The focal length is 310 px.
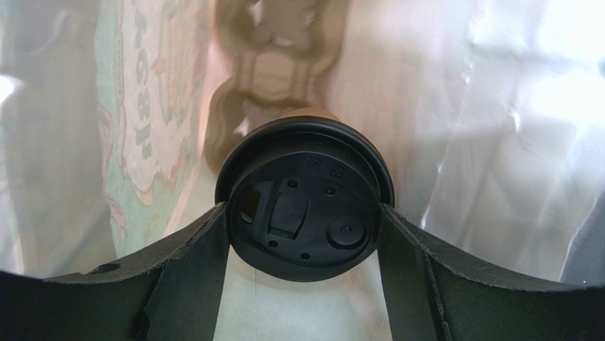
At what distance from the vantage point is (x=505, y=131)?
0.225m

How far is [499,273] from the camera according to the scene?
0.073 meters

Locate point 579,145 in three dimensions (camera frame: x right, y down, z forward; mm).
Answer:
(188, -20, 210)

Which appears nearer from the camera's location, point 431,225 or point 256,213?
point 256,213

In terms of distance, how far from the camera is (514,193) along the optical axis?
0.771 feet

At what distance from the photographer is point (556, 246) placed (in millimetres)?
230

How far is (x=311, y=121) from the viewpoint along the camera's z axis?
0.444 ft

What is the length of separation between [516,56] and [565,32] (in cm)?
2.9

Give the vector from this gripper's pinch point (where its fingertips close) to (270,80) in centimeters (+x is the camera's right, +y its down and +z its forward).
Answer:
(-2.6, -8.5, 7.1)

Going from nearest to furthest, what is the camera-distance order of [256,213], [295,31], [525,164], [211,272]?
[211,272]
[256,213]
[295,31]
[525,164]

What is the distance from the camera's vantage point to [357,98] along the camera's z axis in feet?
0.745

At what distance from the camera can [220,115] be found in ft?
0.752

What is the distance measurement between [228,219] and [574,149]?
237 millimetres

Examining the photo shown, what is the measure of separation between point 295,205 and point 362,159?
3.7 centimetres

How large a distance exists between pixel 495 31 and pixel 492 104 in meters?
0.049

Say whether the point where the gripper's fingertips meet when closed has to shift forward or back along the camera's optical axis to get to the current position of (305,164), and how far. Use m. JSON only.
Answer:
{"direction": "back", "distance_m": 0.020}

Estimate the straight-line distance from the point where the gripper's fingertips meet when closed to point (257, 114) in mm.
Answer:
108

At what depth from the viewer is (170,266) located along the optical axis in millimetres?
79

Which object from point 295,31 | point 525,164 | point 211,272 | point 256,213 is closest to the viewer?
point 211,272

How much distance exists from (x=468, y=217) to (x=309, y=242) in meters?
0.163

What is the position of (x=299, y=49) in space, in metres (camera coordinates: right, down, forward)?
(-0.005, -0.085, 0.211)

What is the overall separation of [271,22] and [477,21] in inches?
5.33

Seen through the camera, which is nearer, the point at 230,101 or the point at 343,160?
the point at 343,160

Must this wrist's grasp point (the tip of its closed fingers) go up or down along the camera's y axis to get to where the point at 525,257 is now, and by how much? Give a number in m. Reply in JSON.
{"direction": "down", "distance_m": 0.049}

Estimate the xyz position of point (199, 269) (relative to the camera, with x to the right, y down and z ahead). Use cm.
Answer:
(-3.5, 3.1, 10.0)

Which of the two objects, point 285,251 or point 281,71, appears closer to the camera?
point 285,251

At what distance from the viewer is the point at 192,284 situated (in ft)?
0.309
